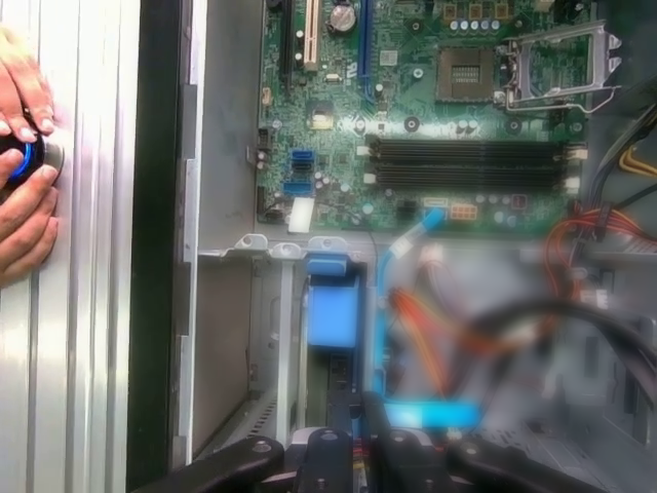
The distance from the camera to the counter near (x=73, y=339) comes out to 36.9 centimeters.
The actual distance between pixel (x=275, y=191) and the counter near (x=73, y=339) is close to 23.6 centimeters.
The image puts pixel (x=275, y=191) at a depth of 31.9 centimeters.
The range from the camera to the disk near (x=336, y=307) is 17.7 centimeters.
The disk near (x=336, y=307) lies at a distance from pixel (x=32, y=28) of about 39.5 centimeters.
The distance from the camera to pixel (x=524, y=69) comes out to 29.1 centimeters.
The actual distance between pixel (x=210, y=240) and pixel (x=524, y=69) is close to 25.1 centimeters.
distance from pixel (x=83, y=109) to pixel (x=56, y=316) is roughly 19.0 centimeters
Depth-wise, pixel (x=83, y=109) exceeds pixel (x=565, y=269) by 7.2 centimeters.
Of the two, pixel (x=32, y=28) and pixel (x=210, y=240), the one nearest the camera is pixel (x=210, y=240).
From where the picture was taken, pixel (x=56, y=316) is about 36.9 centimeters away.
